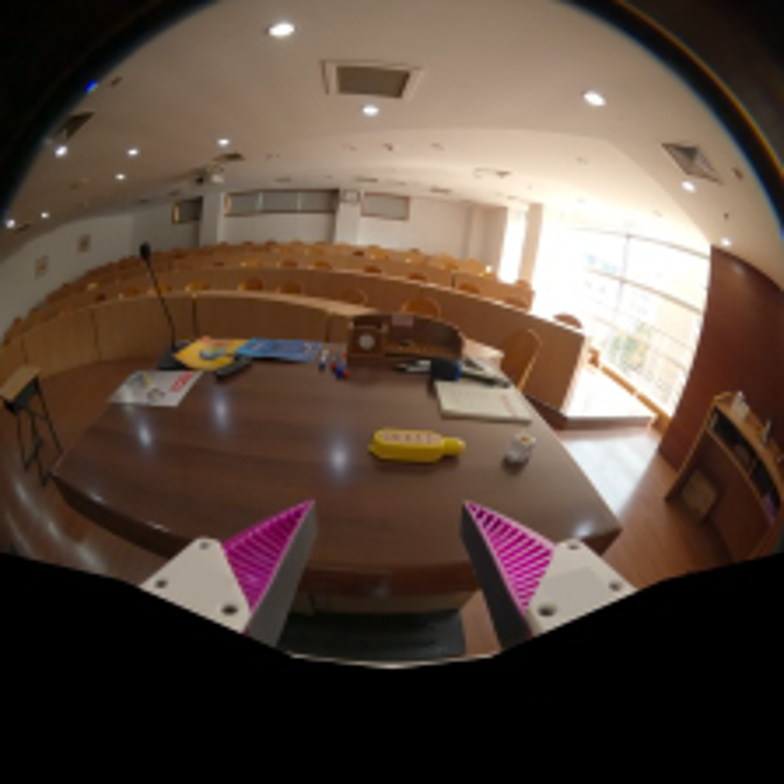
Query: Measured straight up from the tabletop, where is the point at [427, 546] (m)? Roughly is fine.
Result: 0.00 m
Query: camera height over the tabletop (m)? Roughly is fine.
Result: 0.39 m
